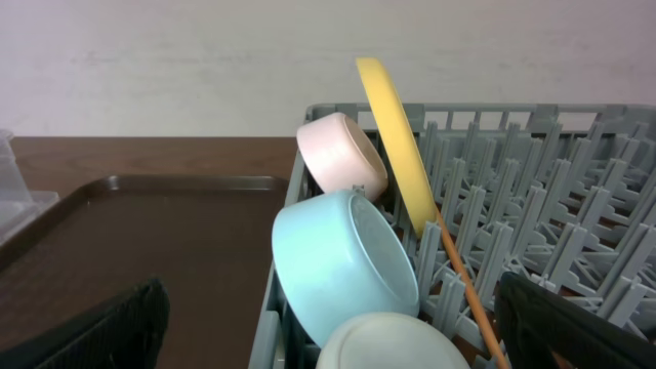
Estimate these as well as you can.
| farther target (the pink bowl @ [341, 154], the plate @ [395, 144]) | the pink bowl |
| sensor-to-point [393, 47] distance | 54.2 centimetres |
| farther-by point [303, 323] vs point [125, 333] | 10.5 centimetres |
